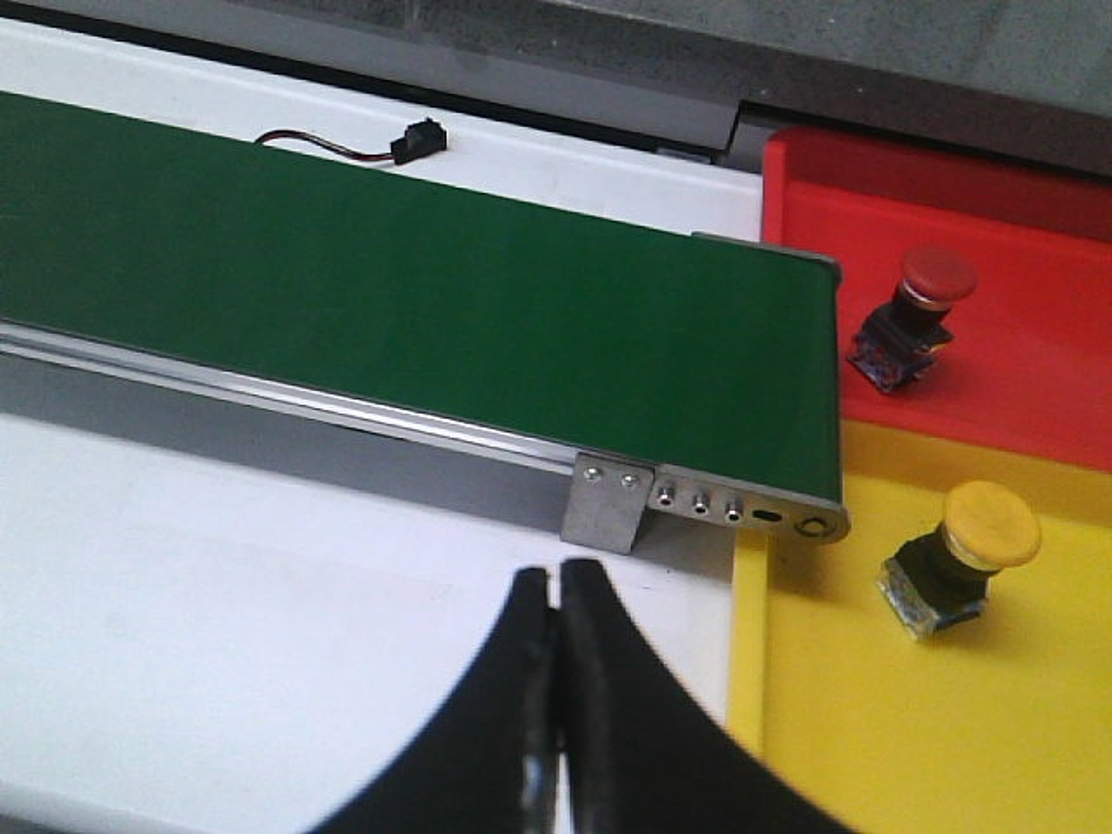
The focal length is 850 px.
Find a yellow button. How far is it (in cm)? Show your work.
Position in the image: (994, 534)
Opposite edges: (992, 482), (992, 569)
Apparent size = 569 - 482 = 87 px
Physical size ≈ 3.7 cm
Distance from the camera = focal length · physical size / apparent size = 850 · 3.7 / 87 = 36.1 cm
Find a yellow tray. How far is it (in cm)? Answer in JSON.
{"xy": [975, 728], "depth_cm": 35.8}
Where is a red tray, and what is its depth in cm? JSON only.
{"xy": [1020, 383], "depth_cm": 48.7}
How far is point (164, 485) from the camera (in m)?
0.401
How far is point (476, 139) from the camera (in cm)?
58.8
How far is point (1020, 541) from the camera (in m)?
0.334
